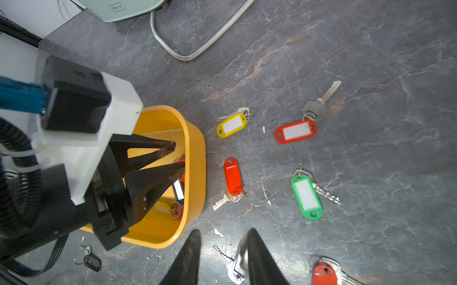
Is the claim 'the red-tagged key at x=302, y=130 is nearer the camera than the black-tagged key at x=92, y=262' false?
1: yes 2: no
2
If arms enter from the left and right edges of the photo and the nearer arm always does the grasp, should the right arm take the red-tagged key at x=302, y=130?
1: yes 2: no
1
Fill the blank with right or left so the sentence is incorrect for the camera view: 'The gripper is not to the ___ of the black-tagged key at x=92, y=262.'
1: left 2: right
2
Would choosing the red-tagged key at x=302, y=130 be an error if the request was for whichever of the red-tagged key at x=302, y=130 and the black-tagged key at x=92, y=262 is further right in the image?
1: no 2: yes
1
If a horizontal line sweeps down the photo from its top edge, which would it touch first, the red-tagged key at x=302, y=130 or the black-tagged key at x=92, y=262?
1: the red-tagged key 2: the black-tagged key
1
